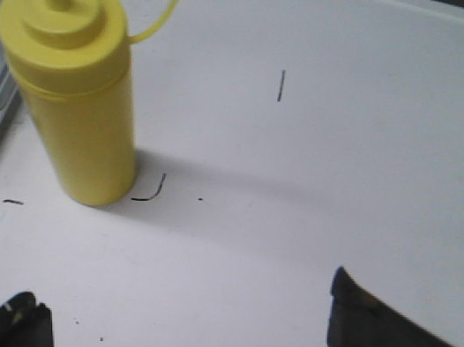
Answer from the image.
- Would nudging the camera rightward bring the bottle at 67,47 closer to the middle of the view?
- no
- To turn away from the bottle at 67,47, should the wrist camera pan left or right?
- right
